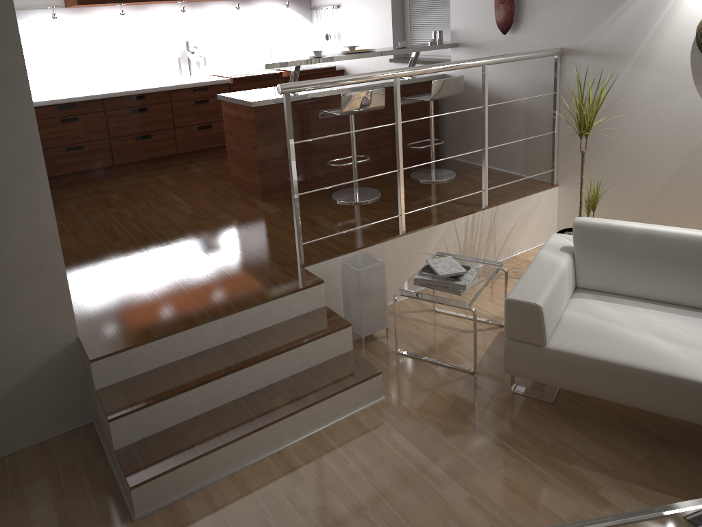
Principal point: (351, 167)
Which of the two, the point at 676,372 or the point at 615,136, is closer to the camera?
the point at 676,372

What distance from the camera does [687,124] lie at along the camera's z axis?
3.76m

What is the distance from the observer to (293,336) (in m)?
3.00

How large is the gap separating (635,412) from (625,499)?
21.9 inches

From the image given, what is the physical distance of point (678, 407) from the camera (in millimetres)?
2406

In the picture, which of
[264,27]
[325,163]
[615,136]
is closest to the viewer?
[615,136]

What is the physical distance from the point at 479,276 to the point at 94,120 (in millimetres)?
3900

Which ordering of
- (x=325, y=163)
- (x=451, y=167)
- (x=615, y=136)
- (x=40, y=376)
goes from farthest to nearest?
(x=451, y=167), (x=325, y=163), (x=615, y=136), (x=40, y=376)

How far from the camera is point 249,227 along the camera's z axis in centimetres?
414

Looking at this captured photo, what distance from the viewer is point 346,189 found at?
482cm

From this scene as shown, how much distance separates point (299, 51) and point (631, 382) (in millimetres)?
5572

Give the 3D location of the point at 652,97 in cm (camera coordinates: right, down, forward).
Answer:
(196, -46, 391)

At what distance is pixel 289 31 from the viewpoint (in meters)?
7.12

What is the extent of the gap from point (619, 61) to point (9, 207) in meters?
3.71

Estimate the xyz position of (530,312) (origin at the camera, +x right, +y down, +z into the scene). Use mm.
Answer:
(788, 637, 2638)

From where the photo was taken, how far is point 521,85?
4791 millimetres

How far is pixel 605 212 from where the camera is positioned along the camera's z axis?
437cm

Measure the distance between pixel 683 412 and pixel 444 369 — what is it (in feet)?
3.74

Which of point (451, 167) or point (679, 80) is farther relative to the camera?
point (451, 167)

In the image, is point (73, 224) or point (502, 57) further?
point (73, 224)

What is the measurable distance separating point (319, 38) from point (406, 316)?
13.8 ft

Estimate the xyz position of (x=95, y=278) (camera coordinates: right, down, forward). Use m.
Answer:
(-1.48, 0.64, 3.47)

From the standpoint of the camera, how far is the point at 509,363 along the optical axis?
2.76 metres
